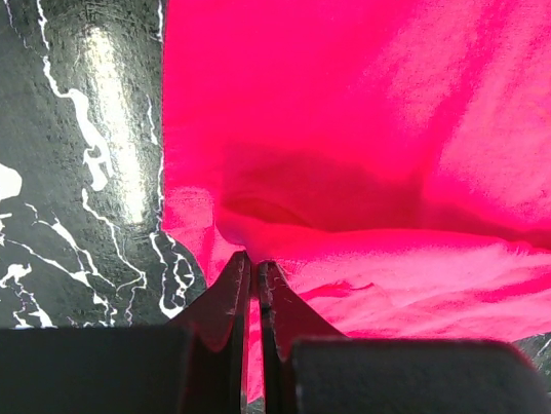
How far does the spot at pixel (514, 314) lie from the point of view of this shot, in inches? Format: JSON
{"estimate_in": 12}
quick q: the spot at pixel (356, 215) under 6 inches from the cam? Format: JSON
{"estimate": false}
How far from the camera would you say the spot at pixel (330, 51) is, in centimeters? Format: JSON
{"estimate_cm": 19}
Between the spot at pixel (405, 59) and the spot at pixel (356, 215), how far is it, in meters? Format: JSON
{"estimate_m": 0.09}
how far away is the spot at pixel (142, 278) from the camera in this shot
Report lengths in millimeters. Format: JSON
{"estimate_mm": 240}
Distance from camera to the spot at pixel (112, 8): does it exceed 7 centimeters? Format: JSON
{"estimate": true}
